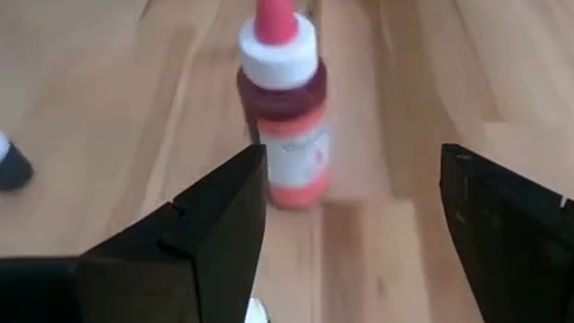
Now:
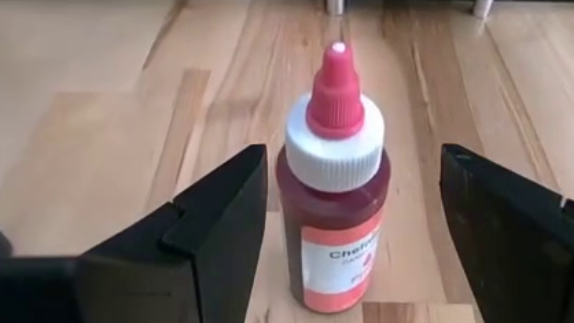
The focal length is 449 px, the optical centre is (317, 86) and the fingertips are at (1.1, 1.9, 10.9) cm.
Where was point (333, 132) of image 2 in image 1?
[276, 42]
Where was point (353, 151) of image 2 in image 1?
[292, 56]
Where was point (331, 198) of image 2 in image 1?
[277, 95]
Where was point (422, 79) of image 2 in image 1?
[386, 30]
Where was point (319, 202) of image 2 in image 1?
[269, 100]
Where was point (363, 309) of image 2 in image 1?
[321, 210]
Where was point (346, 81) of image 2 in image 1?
[283, 2]
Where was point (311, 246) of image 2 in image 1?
[268, 140]
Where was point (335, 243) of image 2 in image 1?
[286, 136]
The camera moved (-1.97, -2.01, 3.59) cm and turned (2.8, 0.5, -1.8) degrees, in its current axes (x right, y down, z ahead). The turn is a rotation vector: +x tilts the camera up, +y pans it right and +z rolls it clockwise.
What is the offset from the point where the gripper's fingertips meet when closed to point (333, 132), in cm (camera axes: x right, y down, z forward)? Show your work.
Same point in image 1: (276, 42)
Lens distortion: small
Without the rotation = (276, 42) rotated by (-2.8, -0.5, 1.8) degrees = (273, 63)
Disparity in y = 63 - 132 = -69 px
Pixels from centre = 63 - 86 = -23 px
Depth = (focal length * move down - pixels from centre * move ahead) / disparity = (449 * (-2.01) - (-23) * 3.59) / (-69) = (-902.49 - (-82.57)) / (-69) = -819.92 / (-69) = 11.9 cm
Right of the camera = (x - centre x) * depth / focal length = (333 - 317) * 11.9 / 449 = 0.4 cm
Down from the camera = (y - centre y) * depth / focal length = (132 - 86) * 11.9 / 449 = 1.2 cm
From the fingertips = (right, down, depth) - fingertips = (0.4, 1.2, 11.9) - (1.1, 1.9, 10.9) = (-0.7, -0.7, 1.0) cm
Between the fingers? maybe
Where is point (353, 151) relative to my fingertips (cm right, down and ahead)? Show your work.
Same point in image 1: (292, 56)
Lens distortion: small
Without the rotation = (292, 56) rotated by (-2.8, -0.5, 1.8) degrees = (289, 77)
Disparity in y = 77 - 151 = -74 px
Pixels from centre = 77 - 86 = -9 px
Depth = (focal length * move down - pixels from centre * move ahead) / disparity = (449 * (-2.01) - (-9) * 3.59) / (-74) = (-902.49 - (-32.31)) / (-74) = -870.18 / (-74) = 11.8 cm
Right of the camera = (x - centre x) * depth / focal length = (353 - 317) * 11.8 / 449 = 0.9 cm
Down from the camera = (y - centre y) * depth / focal length = (151 - 86) * 11.8 / 449 = 1.7 cm
From the fingertips = (right, down, depth) - fingertips = (0.9, 1.7, 11.8) - (1.1, 1.9, 10.9) = (-0.2, -0.2, 0.9) cm
Between the fingers? maybe
